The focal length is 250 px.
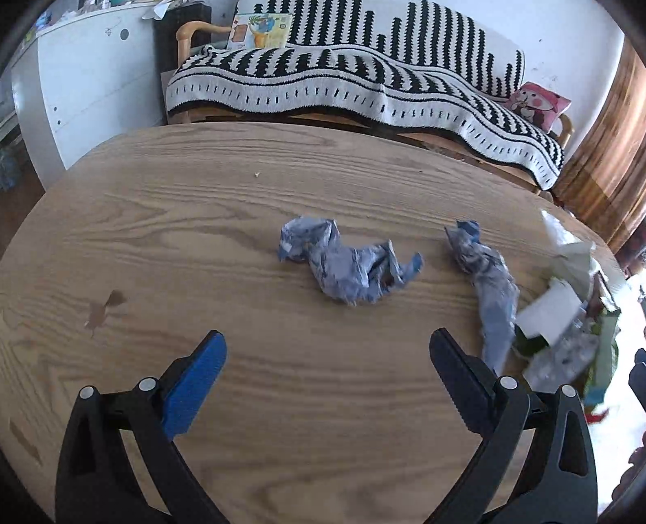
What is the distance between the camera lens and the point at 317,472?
0.096m

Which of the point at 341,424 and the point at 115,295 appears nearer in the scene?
the point at 341,424

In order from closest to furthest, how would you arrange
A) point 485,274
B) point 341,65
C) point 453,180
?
point 485,274, point 453,180, point 341,65

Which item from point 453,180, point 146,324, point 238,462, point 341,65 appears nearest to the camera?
point 238,462

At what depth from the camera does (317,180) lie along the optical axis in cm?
23.4

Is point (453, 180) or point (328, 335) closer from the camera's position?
point (328, 335)

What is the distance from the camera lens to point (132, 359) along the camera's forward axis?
0.376 ft

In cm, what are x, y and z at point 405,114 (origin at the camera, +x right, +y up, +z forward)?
(26.2, 47.2, 67.3)

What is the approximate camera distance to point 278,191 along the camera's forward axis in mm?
218

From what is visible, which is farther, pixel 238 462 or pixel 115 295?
pixel 115 295

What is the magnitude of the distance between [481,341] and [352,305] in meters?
0.103

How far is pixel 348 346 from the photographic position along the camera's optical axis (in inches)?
5.62

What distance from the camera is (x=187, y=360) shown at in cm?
7.9

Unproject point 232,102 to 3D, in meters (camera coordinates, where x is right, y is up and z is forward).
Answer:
(-0.301, 0.529, 0.669)

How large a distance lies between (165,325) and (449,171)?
0.349 meters

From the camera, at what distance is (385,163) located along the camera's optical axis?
27.2 cm

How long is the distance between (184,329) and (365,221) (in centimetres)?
16.1

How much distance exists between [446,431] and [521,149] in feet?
3.412

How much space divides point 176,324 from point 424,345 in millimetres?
159

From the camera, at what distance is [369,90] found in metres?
0.627

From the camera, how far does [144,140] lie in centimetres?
27.2

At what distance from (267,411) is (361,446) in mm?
55

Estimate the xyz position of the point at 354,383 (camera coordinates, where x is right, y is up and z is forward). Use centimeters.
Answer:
(1.8, -6.9, 13.0)
